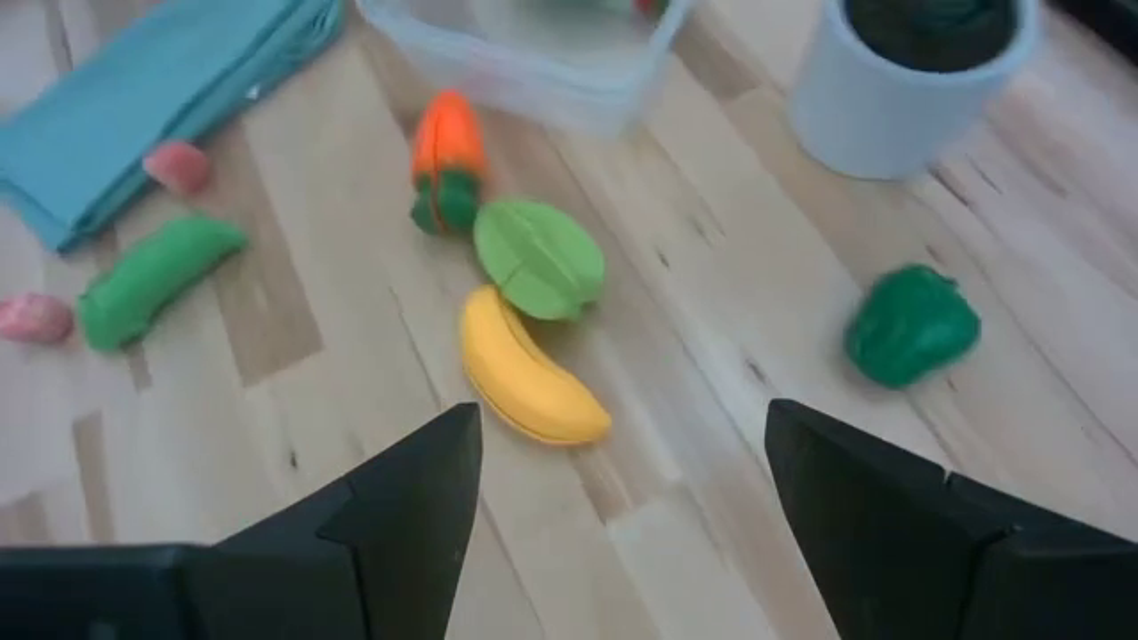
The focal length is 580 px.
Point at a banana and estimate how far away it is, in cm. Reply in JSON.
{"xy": [536, 393], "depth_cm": 25.9}
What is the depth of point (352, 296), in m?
0.316
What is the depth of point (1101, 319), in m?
0.287
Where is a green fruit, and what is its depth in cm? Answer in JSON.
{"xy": [539, 255], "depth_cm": 27.8}
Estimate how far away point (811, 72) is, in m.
0.302
